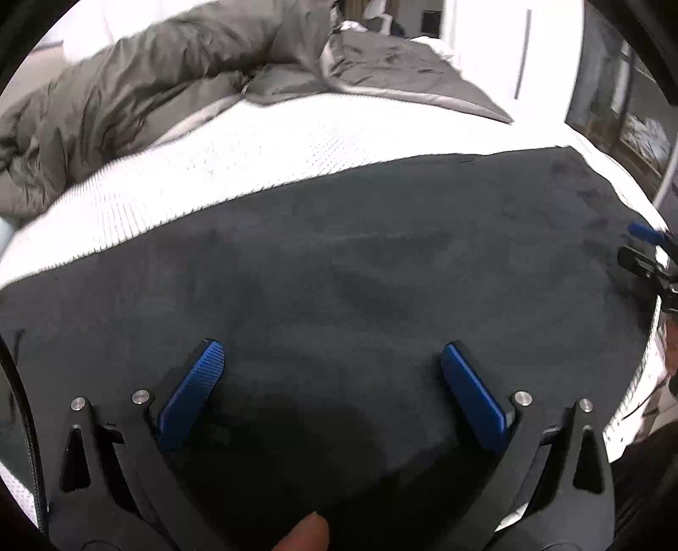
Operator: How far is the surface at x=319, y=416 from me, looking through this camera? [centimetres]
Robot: 9.3 cm.
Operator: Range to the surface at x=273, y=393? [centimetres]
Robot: 10.0 cm.
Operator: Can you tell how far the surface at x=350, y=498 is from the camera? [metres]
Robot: 0.070 m.
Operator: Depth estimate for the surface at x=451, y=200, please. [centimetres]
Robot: 17.8 cm.
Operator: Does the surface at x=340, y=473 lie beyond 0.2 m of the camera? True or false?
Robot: False.
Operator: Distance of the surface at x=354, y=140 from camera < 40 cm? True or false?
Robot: True.
